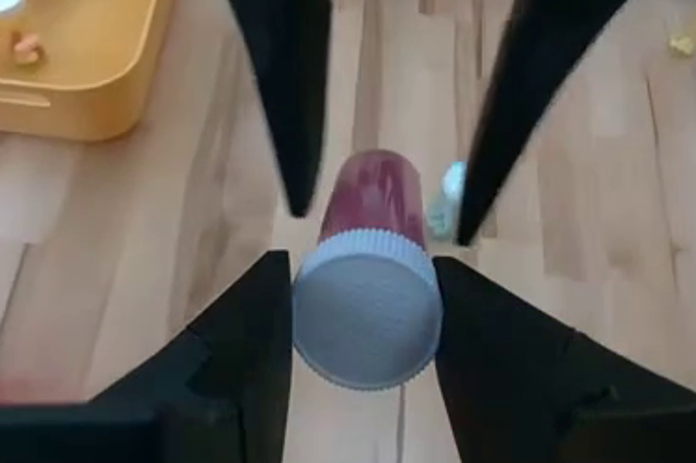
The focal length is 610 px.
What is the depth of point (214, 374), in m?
0.064
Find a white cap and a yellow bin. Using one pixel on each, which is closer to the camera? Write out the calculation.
White cap: at (363, 320), depth ≈ 9.7 cm
Yellow bin: at (43, 21), depth ≈ 43.2 cm
Compare the depths: 9.7 < 43.2
Closer: white cap
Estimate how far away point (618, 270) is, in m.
0.386
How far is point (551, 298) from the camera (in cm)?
37.3
